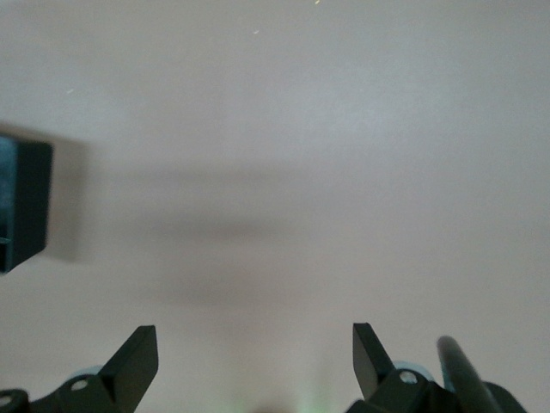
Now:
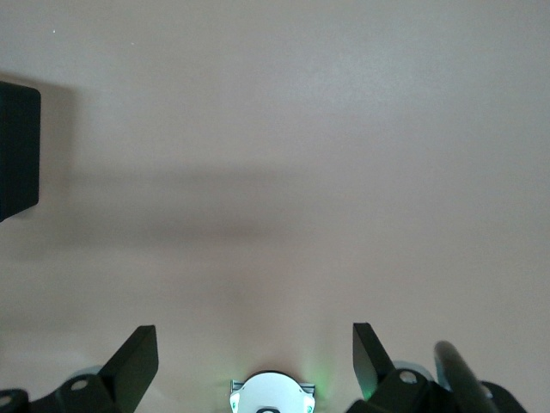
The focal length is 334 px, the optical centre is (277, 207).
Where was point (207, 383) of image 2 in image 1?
out of view
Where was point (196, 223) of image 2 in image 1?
[198, 271]
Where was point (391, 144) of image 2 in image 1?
[386, 202]
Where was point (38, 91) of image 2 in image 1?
[52, 145]
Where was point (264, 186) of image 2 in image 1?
[264, 237]
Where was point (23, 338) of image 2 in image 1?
[22, 379]
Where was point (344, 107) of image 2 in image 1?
[341, 167]
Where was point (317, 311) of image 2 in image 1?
[314, 357]
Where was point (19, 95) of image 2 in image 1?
[35, 152]
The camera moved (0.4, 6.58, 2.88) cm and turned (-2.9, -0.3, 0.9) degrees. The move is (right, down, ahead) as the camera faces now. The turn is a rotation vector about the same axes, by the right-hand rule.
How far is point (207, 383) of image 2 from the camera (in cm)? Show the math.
Same point in image 1: out of view, so can't triangulate
Estimated depth ≈ 75.3 cm
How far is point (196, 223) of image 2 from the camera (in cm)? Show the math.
Same point in image 1: (198, 271)
Lens distortion: small
Corrected for the turn = (198, 271) rotated by (2.9, 0.3, -0.9) degrees = (201, 255)
Parallax in y = 255 − 223 = 32 px
Pixels from centre = 255 − 207 = 48 px
Depth = (focal length × move down − pixels from centre × move ahead) / parallax = (334 × 6.58 − 48 × 2.88) / 32 = (2197.72 − 138.24) / 32 = 2059.48 / 32 = 64.4 cm
